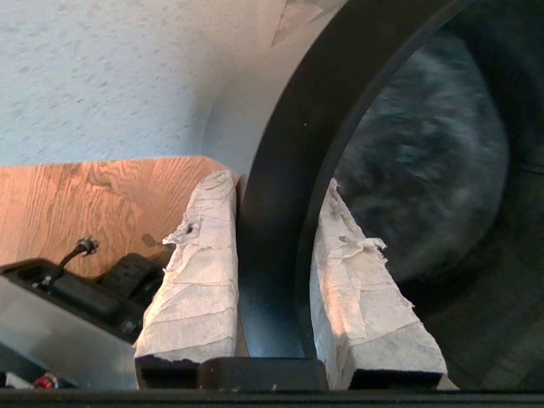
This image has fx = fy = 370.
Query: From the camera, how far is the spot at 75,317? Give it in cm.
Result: Looking through the camera, the spot at 75,317 is about 44.5 cm away.
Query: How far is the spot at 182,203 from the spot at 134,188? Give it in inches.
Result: In the real scene, the spot at 182,203 and the spot at 134,188 are separated by 4.0 in, point to point.
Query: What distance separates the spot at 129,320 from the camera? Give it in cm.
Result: From the viewpoint of this photo, the spot at 129,320 is 48.1 cm away.
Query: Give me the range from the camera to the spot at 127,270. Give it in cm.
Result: The spot at 127,270 appears at a camera distance of 59.0 cm.
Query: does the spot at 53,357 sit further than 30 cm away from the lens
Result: Yes.
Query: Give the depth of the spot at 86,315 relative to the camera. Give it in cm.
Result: Relative to the camera, the spot at 86,315 sits at a depth of 45.0 cm.
